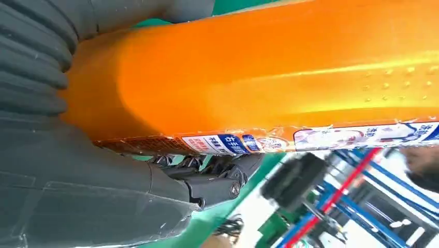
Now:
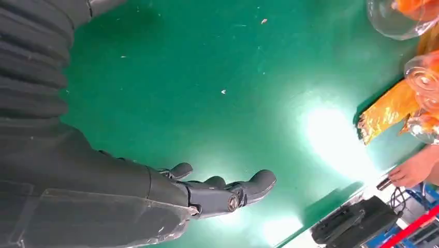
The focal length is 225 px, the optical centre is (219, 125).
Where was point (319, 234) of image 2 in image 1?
[266, 189]
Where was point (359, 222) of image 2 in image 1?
[297, 174]
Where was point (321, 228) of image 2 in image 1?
[268, 184]
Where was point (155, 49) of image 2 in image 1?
out of view
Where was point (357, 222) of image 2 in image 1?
[297, 174]
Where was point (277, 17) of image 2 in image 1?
out of view
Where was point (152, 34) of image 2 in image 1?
out of view
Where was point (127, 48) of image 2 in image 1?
out of view
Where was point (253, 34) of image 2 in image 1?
out of view
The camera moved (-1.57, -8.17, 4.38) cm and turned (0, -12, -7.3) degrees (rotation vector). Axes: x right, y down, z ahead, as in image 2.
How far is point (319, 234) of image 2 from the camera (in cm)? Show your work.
Same point in image 1: (266, 189)
Lens distortion: small
Without the rotation = (266, 189) rotated by (0, 12, 7.3) degrees = (309, 202)
Shift in y = 202 - 234 = -32 px
Pixels from centre = 202 - 125 = 77 px
Depth = (focal length * move down - pixels from centre * move ahead) / shift = (225 * (-8.17) - 77 * 4.38) / (-32) = (-1838.25 - 337.26) / (-32) = -2175.51 / (-32) = 68.0 cm
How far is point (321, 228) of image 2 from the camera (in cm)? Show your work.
Same point in image 1: (268, 184)
Lens distortion: small
Without the rotation = (268, 184) rotated by (0, 12, 7.3) degrees = (312, 197)
Shift in y = 197 - 228 = -31 px
Pixels from centre = 197 - 125 = 72 px
Depth = (focal length * move down - pixels from centre * move ahead) / shift = (225 * (-8.17) - 72 * 4.38) / (-31) = (-1838.25 - 315.36) / (-31) = -2153.61 / (-31) = 69.5 cm
